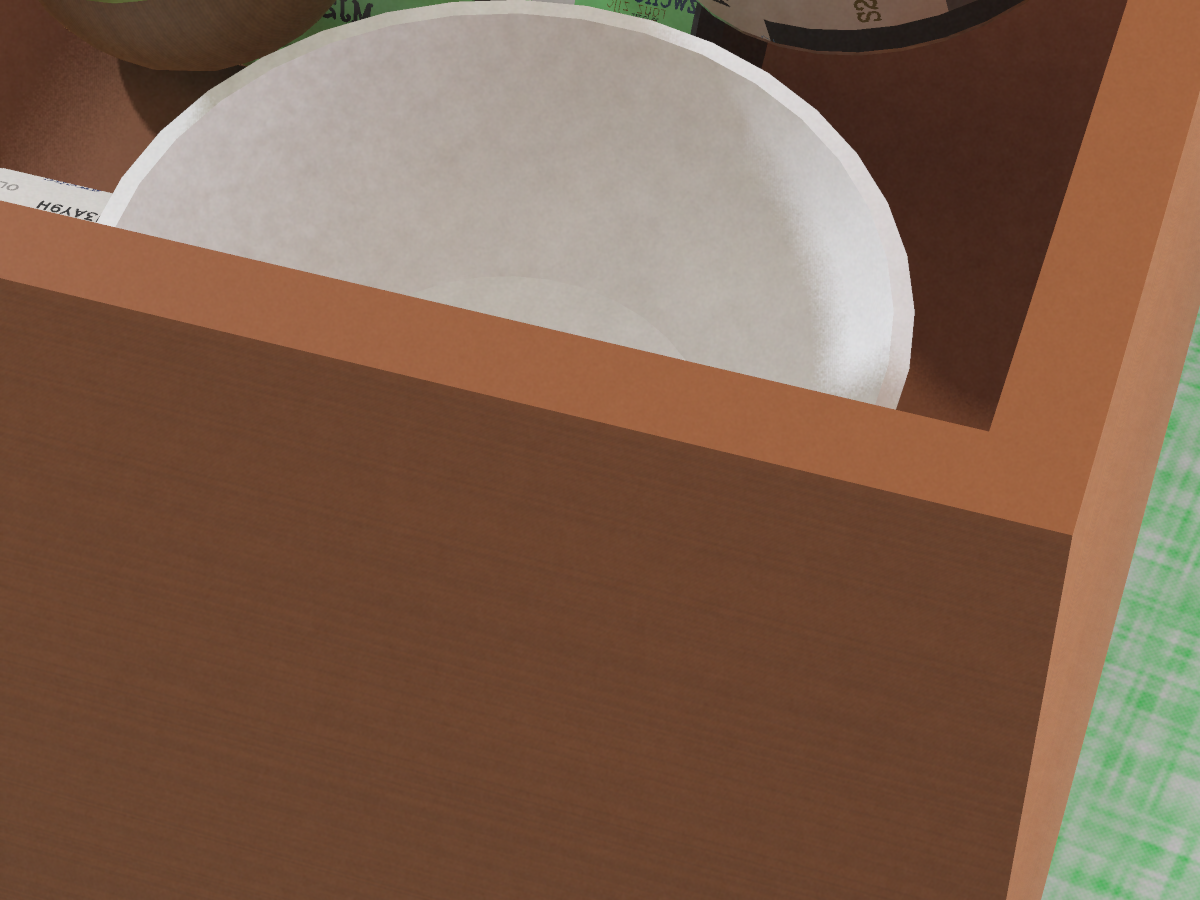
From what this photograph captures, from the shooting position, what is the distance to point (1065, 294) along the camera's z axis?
304 mm

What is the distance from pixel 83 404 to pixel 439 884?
86mm

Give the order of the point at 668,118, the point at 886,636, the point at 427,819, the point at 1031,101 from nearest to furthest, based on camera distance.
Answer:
the point at 886,636, the point at 427,819, the point at 668,118, the point at 1031,101

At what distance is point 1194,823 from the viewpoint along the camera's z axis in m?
0.464

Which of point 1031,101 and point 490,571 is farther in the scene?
point 1031,101

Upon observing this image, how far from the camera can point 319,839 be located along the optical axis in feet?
1.209

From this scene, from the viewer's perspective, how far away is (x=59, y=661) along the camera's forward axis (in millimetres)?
357

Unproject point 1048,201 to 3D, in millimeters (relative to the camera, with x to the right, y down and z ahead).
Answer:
(86, -47, 555)

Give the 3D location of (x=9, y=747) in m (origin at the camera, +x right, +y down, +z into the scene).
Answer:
(-0.076, 0.039, 0.376)

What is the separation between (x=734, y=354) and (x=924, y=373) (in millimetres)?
83

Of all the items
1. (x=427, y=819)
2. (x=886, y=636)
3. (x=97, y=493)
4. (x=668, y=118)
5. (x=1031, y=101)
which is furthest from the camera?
(x=1031, y=101)

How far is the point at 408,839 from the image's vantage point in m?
0.362

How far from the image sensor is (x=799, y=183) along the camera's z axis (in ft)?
1.459

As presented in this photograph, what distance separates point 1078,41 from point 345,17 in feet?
0.494

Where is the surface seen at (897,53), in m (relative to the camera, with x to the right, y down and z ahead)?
(0.060, -0.080, 0.584)

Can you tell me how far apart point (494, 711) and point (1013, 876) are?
6.3 centimetres

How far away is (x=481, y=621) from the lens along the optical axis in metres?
0.323

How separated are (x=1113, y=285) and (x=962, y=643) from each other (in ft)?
0.135

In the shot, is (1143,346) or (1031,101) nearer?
(1143,346)

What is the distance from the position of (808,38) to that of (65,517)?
20.3 centimetres

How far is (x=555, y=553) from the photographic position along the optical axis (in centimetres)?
31.0

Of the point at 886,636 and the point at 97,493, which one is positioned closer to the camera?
the point at 886,636

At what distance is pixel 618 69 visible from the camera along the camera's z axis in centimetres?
45.7
